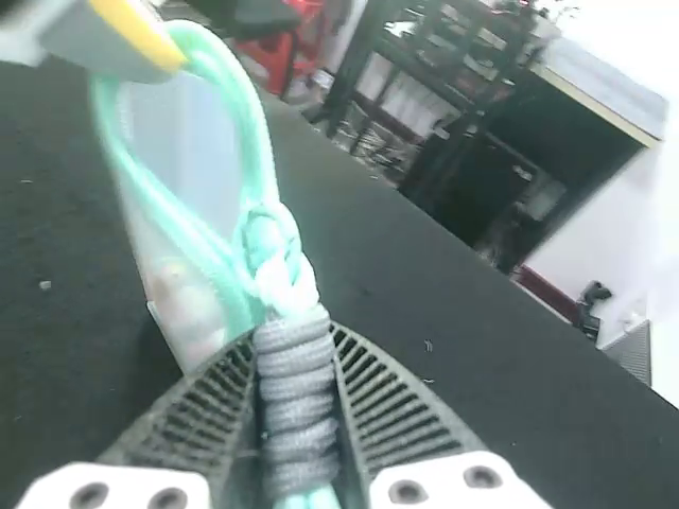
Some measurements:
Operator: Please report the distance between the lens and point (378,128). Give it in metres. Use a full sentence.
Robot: The distance between the camera and point (378,128) comes out to 2.03 m.
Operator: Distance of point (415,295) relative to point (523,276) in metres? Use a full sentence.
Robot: The real-world distance between point (523,276) and point (415,295) is approximately 1.69 m.
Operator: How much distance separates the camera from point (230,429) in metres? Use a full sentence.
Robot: The image puts point (230,429) at a depth of 0.09 m.
